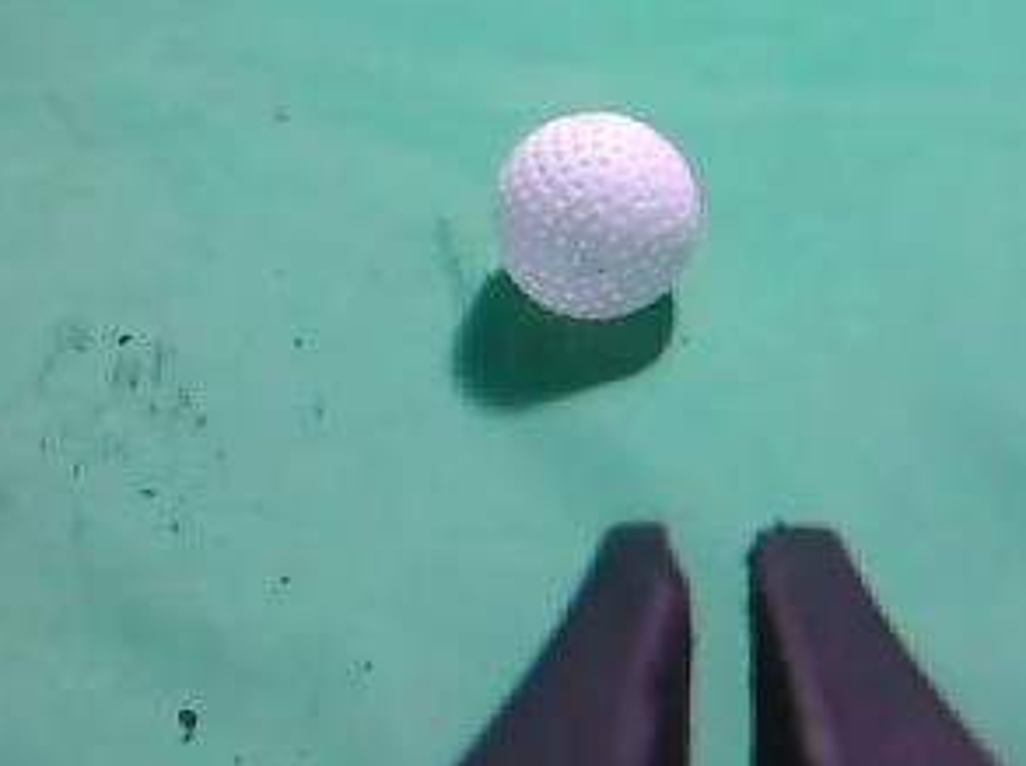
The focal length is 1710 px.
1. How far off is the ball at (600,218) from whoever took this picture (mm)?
319 mm
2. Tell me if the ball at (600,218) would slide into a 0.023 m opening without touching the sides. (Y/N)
N
